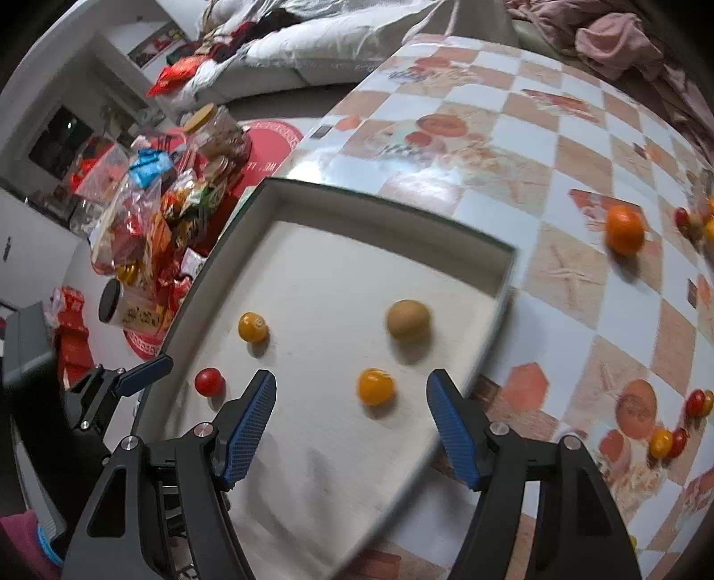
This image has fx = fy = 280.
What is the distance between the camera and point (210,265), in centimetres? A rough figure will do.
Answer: Around 21cm.
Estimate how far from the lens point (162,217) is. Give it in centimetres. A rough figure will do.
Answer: I'd estimate 46cm.
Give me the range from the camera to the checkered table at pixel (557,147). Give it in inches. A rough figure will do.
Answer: The checkered table at pixel (557,147) sits about 7in away.
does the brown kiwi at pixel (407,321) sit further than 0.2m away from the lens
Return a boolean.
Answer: False
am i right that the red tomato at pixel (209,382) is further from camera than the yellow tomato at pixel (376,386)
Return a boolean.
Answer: True
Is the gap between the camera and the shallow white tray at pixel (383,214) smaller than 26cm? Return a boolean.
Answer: True
